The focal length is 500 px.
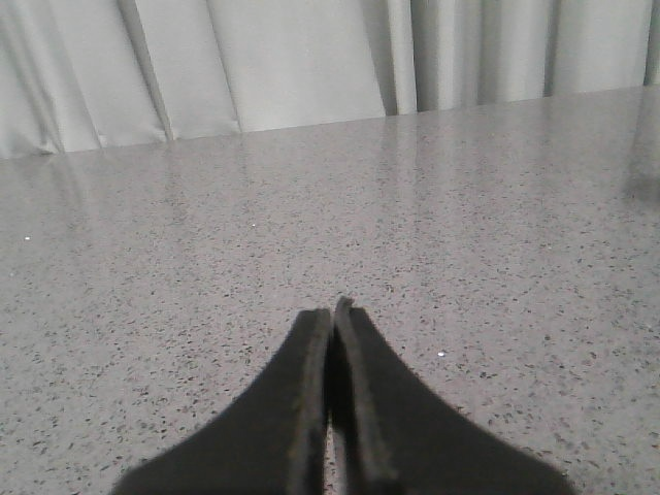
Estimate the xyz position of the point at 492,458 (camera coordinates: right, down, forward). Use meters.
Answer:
(0.020, 0.029, 0.062)

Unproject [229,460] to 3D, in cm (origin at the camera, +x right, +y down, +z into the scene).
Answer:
(-1.2, 2.8, 6.1)

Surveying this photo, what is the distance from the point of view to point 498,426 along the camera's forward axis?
192 mm

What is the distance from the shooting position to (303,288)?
0.979ft

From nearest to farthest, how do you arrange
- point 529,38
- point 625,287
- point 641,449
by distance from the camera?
point 641,449 → point 625,287 → point 529,38

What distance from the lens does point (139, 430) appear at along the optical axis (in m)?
0.21

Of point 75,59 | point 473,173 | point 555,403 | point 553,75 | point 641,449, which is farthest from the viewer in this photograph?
point 553,75

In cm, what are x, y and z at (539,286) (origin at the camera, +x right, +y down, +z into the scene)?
(11.3, 3.3, 27.5)

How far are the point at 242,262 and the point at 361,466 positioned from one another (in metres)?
0.28

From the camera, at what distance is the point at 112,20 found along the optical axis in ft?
1.91

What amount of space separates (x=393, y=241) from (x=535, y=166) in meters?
0.18

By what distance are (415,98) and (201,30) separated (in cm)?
27.9

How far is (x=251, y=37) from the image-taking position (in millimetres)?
610

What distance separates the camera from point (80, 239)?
0.40 metres

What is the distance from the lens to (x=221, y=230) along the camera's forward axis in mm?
388

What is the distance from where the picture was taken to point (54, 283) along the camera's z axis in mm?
339

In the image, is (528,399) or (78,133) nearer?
(528,399)

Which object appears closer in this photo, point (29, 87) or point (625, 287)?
point (625, 287)

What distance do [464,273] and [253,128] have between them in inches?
17.44

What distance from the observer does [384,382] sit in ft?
0.27

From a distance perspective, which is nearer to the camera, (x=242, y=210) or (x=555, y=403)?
(x=555, y=403)

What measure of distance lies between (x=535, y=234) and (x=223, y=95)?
1.439 feet

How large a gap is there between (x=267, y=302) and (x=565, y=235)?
7.59 inches
